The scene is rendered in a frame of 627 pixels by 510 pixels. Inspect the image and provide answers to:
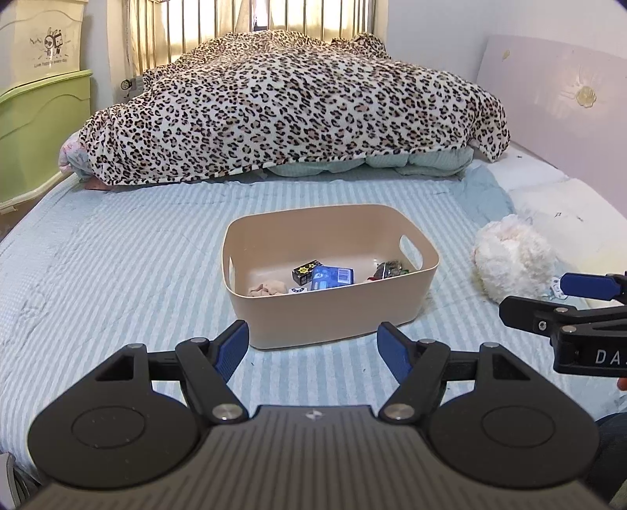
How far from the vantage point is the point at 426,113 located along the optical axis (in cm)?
73.7

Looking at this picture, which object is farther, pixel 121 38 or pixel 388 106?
pixel 121 38

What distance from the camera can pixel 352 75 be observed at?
73.2cm

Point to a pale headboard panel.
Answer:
(556,102)

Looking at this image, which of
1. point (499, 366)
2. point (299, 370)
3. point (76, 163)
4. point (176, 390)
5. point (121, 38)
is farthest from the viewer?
point (121, 38)

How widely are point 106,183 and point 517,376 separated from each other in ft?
3.410

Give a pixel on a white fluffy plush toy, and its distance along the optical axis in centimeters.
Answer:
[511,261], 41.9 centimeters

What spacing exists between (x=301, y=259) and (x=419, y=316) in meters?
0.234

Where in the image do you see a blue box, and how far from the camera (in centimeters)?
(332, 276), 47.0 centimeters

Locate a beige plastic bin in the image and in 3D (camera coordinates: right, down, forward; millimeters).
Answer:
[325, 314], at (13, 72, 355)

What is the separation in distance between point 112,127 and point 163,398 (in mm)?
999

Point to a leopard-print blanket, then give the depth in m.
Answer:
(282, 106), 0.714 m

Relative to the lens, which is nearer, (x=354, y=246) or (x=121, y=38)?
(x=354, y=246)

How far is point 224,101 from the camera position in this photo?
0.717 metres

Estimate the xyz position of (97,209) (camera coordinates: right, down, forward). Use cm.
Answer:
(-65.7, -13.8, 70.1)

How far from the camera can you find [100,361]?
0.339 m

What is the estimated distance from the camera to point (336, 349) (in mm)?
397

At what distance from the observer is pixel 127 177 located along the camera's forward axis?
76.7 cm

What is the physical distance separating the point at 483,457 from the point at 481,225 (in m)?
0.757

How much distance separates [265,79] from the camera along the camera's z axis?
70.8 cm

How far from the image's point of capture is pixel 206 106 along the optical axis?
727 mm

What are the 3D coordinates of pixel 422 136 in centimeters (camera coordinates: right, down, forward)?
(31.6, -34.8, 76.9)
